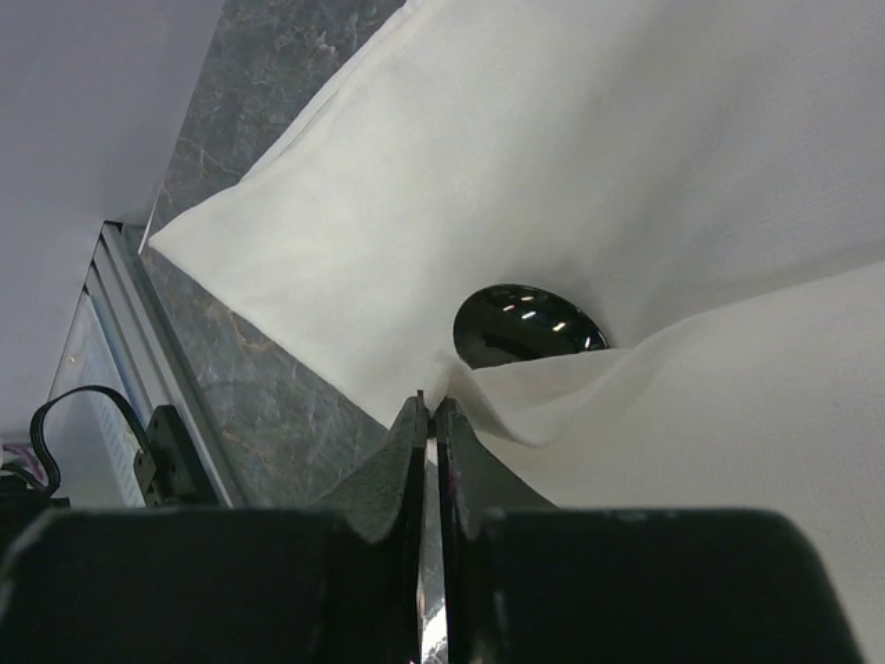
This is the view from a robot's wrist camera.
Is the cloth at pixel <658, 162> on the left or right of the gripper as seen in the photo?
right
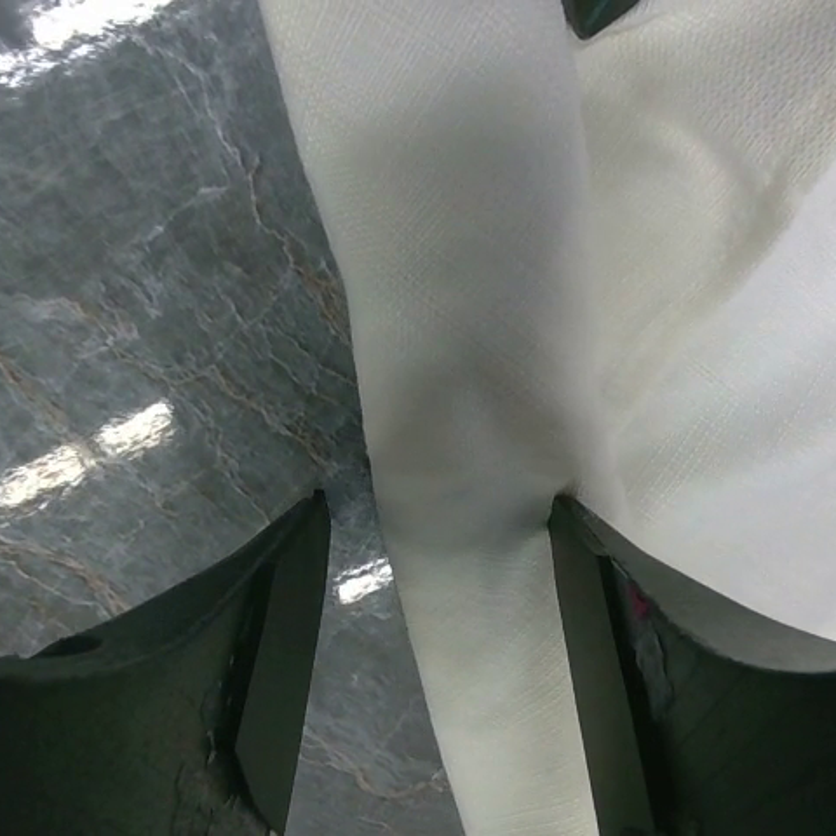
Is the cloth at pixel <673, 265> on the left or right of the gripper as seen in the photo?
right
